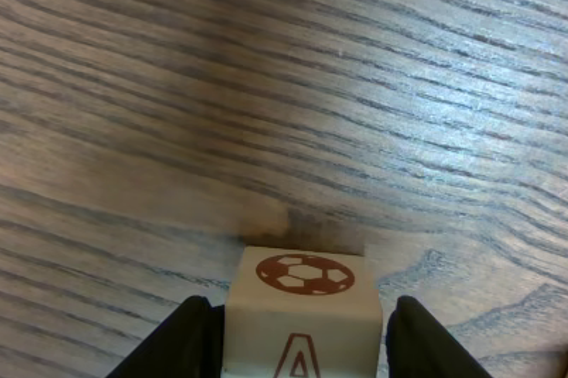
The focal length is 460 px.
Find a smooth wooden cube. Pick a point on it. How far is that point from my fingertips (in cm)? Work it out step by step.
Where the fingertips would meet: pixel (285, 322), depth ≈ 9.5 cm
Smooth wooden cube: pixel (303, 305), depth ≈ 8.5 cm
Forward = object depth − fingertip depth = 8.5 − 9.5 = -1.0 cm
Right of the fingertips ≈ 0.3 cm
Down from the fingertips ≈ -0.7 cm
Distance = √(forward² + right² + down²) = √((-1.0)² + 0.3² + (-0.7)²) = 1.3 cm
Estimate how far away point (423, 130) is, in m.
0.110
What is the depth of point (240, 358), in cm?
8.4
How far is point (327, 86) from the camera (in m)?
0.111
